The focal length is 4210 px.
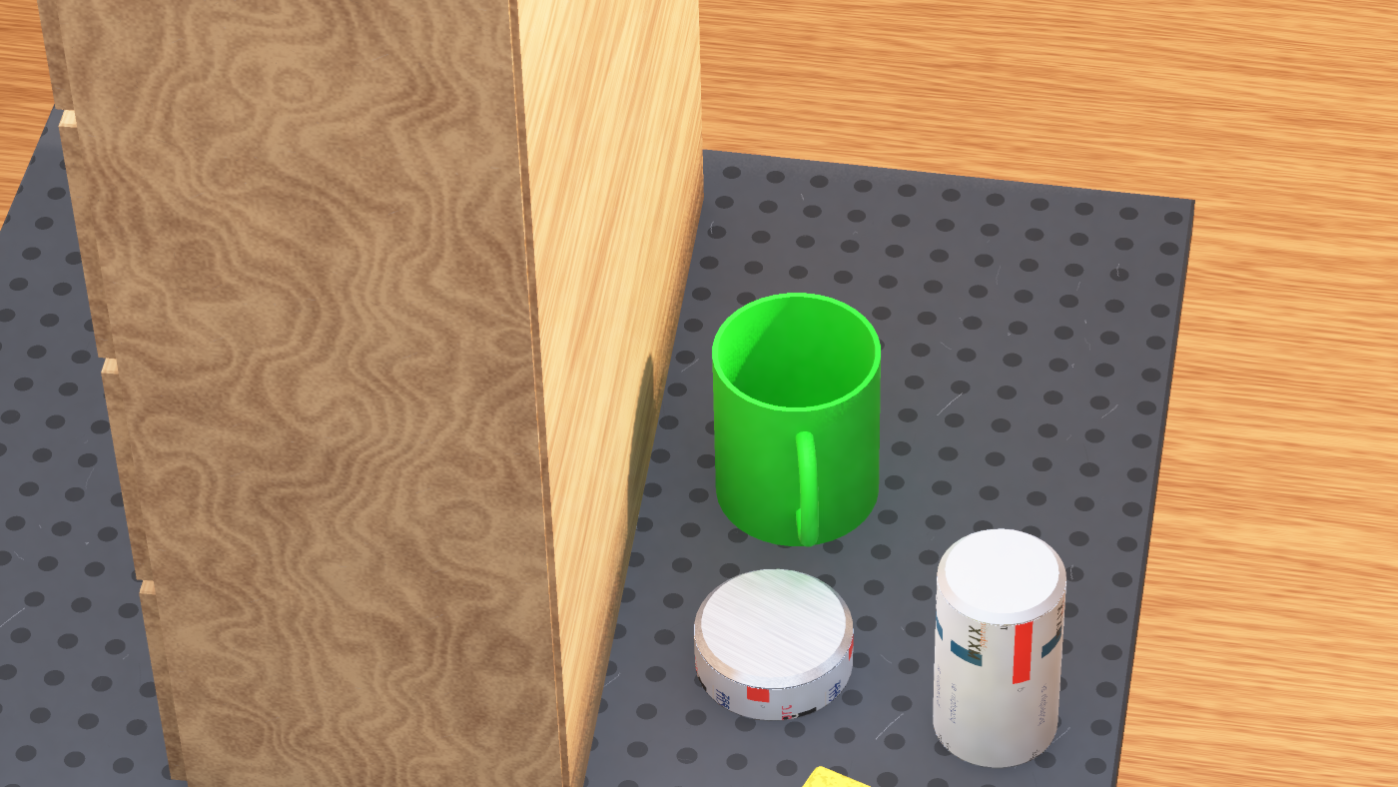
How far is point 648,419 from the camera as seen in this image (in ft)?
7.735

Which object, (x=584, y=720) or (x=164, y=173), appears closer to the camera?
(x=164, y=173)

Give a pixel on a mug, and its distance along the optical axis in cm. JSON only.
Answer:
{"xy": [797, 449], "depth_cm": 225.9}

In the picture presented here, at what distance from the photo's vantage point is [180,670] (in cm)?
213.6

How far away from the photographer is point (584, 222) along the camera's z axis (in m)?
2.043

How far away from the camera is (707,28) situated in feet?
12.192

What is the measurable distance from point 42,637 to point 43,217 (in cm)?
33.9

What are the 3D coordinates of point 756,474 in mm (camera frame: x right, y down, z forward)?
(31, 44, 2299)

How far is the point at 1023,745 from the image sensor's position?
220.2cm

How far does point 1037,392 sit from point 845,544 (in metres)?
0.162

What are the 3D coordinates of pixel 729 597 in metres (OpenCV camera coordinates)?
(0.016, 0.110, 2.258)

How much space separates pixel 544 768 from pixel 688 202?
43.7 centimetres

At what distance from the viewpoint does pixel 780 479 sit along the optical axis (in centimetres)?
229.5

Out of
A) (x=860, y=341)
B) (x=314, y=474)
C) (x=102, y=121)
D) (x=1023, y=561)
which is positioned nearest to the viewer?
(x=102, y=121)

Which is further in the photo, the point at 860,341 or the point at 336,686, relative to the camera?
the point at 860,341

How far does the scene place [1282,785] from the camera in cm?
310.0

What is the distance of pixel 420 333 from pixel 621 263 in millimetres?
270

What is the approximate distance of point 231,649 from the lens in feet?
6.950
